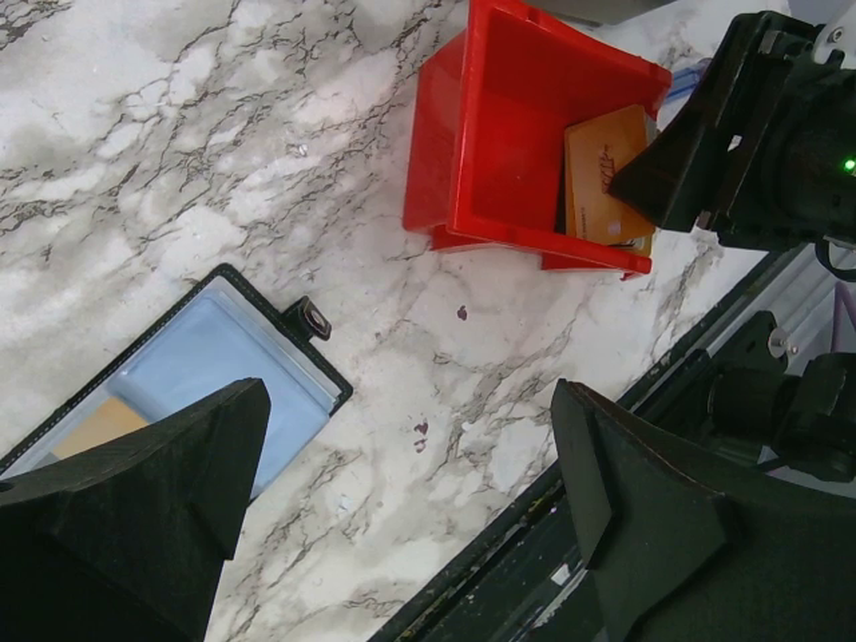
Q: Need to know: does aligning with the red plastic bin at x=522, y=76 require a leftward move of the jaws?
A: no
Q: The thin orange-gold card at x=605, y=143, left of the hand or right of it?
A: right
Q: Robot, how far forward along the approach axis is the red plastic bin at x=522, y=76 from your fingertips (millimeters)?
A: approximately 233 mm
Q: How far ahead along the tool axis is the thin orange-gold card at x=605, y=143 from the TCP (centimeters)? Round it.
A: approximately 23 cm
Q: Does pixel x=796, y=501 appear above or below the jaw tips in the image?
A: below
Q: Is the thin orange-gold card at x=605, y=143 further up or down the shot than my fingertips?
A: up
